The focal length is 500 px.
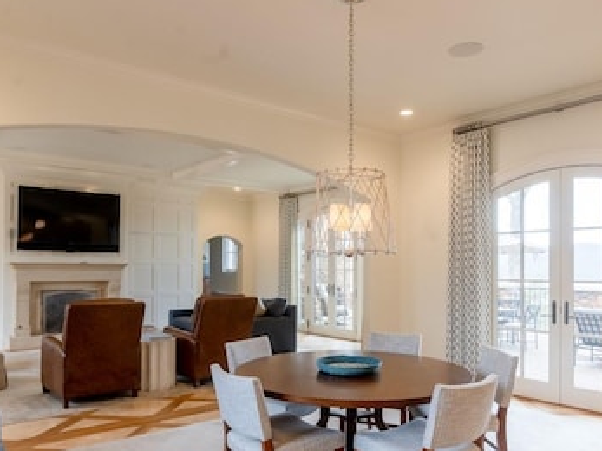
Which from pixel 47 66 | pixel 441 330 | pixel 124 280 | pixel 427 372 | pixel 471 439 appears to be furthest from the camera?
pixel 124 280

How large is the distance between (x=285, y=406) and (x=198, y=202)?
7581 millimetres

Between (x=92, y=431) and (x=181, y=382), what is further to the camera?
(x=181, y=382)

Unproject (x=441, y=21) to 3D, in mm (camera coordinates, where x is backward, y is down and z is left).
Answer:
(-3462, -1352, -947)

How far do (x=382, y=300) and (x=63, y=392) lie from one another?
11.7 feet

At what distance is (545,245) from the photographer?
491 centimetres

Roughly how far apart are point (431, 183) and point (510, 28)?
2531mm

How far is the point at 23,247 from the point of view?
792 centimetres

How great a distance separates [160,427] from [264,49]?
10.4 ft

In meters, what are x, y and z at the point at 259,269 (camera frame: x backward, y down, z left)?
(-11.35, 1.04, 0.93)

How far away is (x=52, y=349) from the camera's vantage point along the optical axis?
499cm

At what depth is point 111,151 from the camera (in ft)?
24.8

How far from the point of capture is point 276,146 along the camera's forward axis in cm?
521

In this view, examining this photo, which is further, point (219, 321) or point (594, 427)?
point (219, 321)

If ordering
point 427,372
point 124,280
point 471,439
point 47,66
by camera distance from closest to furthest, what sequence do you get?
1. point 471,439
2. point 427,372
3. point 47,66
4. point 124,280

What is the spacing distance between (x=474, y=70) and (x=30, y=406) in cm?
509

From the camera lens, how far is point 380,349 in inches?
159

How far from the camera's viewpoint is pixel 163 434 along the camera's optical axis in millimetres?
3964

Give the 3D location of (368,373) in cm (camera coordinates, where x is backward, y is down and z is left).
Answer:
(-293, 90, -41)

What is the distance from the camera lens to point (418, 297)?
19.6ft

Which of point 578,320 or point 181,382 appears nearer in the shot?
point 578,320

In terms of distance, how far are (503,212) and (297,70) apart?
2.67 metres

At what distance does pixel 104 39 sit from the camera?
3.79m
